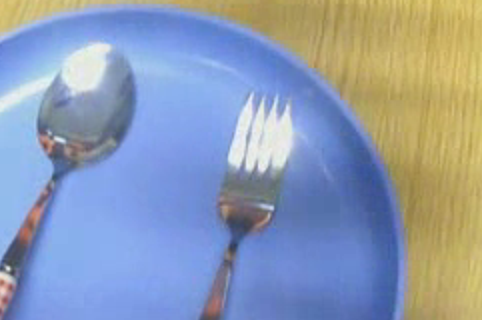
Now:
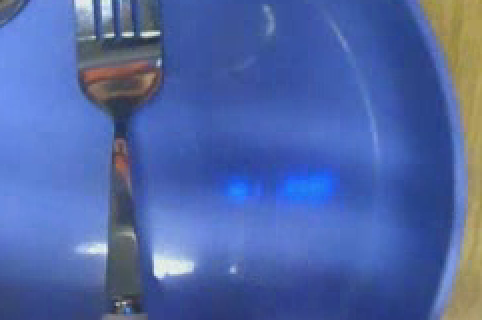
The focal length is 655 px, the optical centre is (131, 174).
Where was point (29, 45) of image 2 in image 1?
[120, 175]
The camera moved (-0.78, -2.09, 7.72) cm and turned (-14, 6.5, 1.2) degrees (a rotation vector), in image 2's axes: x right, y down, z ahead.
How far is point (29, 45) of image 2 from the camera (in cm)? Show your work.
Same point in image 1: (120, 175)
Lens distortion: too large to triangulate
Depth by eye ≈ 17.3 cm
